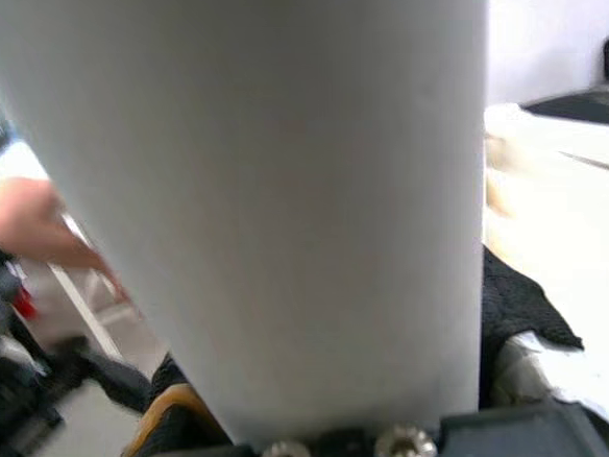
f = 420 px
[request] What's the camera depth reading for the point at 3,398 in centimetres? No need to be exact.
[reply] 22cm
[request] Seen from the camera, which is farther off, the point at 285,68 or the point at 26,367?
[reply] the point at 26,367
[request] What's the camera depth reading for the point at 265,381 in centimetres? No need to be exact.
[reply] 6cm
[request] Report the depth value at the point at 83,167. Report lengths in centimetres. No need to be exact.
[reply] 5cm
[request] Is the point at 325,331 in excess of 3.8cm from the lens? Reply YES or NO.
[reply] YES
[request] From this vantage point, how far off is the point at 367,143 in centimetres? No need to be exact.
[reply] 4cm
